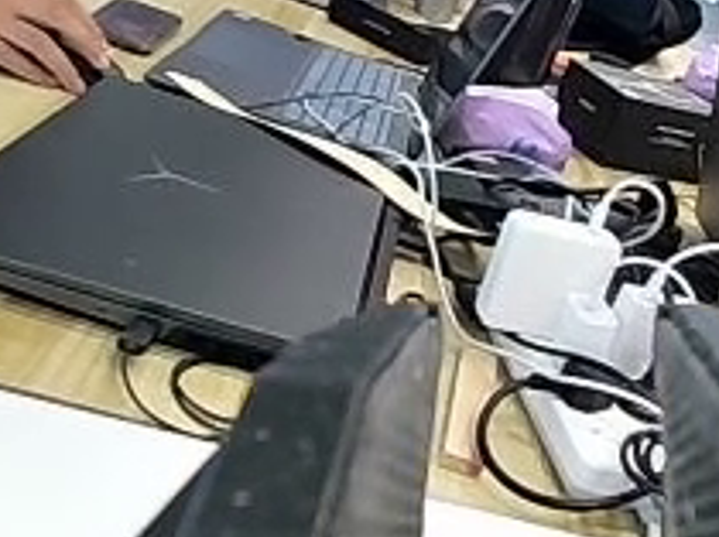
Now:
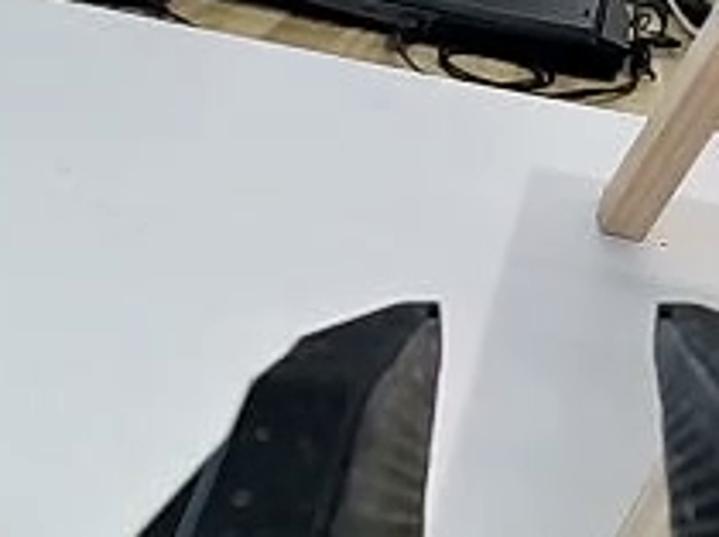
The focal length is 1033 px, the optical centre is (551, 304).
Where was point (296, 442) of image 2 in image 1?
on the gripper
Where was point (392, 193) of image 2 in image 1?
out of view
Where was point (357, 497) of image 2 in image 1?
on the gripper
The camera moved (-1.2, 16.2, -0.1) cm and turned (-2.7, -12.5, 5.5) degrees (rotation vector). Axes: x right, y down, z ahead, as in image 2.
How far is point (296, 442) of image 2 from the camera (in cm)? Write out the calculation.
In image 1: it moves with the camera, so can't triangulate
Depth ≈ 7.0 cm
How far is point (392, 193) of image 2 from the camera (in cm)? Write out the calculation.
In image 1: out of view, so can't triangulate
Depth ≈ 39.4 cm
